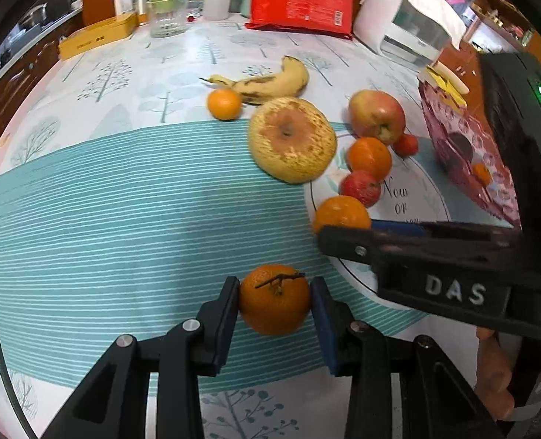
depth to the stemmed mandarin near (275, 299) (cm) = 10.0
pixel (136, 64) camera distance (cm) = 24.1
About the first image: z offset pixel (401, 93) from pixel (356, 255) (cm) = 24.0
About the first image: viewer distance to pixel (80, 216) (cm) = 14.1
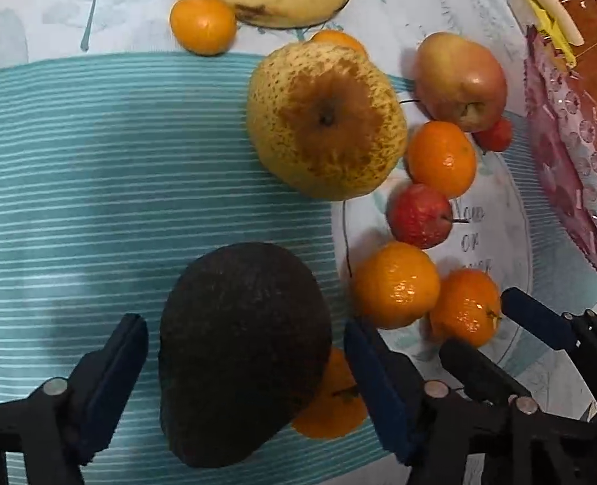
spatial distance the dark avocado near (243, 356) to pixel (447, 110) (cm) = 18.7
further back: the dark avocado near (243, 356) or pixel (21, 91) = pixel (21, 91)
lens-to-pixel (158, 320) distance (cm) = 12.7
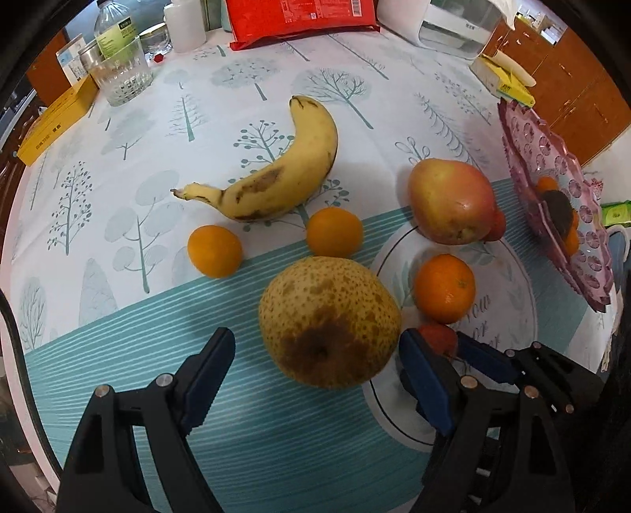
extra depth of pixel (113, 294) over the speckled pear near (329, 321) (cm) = 4.7
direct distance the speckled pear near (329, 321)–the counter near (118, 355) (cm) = 16.3
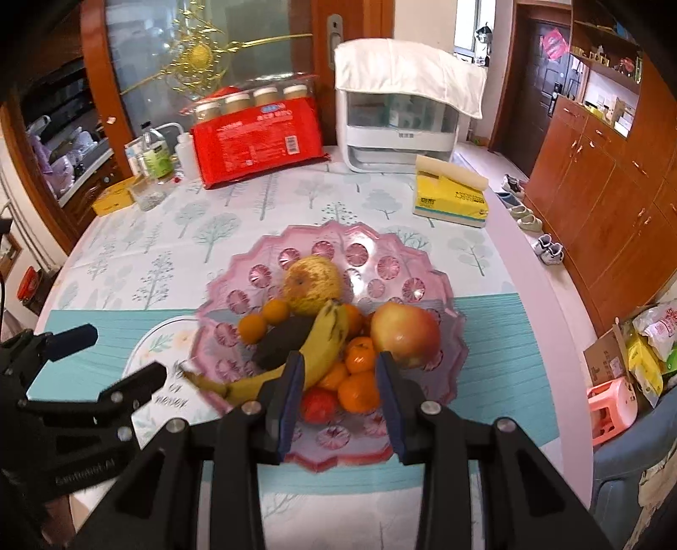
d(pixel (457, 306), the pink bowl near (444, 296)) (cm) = 8.3
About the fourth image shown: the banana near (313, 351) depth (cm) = 21.2
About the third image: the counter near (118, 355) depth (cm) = 12.9
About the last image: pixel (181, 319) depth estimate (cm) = 32.3
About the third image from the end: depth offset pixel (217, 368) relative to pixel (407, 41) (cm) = -14.5
